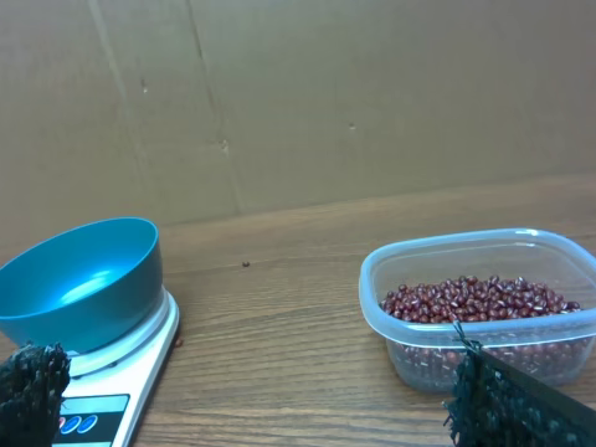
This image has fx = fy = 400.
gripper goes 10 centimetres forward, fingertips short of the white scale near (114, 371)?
yes
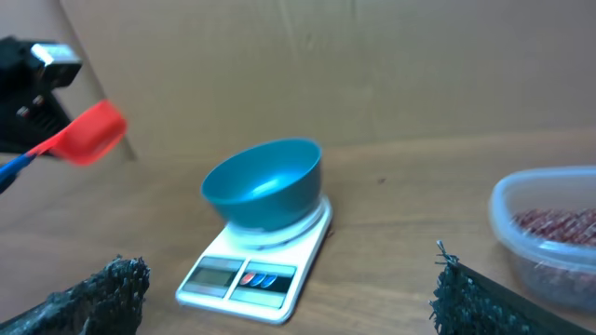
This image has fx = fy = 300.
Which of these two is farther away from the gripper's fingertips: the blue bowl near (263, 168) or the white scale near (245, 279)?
the blue bowl
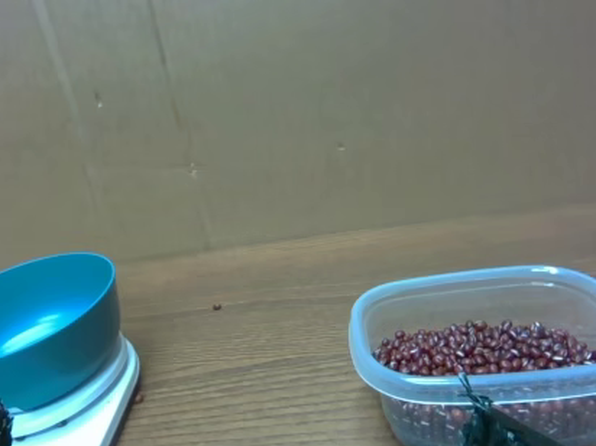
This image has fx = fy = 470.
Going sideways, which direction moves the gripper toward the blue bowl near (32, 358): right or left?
left
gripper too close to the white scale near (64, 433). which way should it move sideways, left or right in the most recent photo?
right
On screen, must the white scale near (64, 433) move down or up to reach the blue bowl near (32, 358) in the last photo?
up
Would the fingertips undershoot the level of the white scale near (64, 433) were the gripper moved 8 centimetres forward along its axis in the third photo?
yes
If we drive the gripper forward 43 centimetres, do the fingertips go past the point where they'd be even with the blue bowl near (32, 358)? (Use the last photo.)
yes
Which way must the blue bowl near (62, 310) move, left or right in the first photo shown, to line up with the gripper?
right
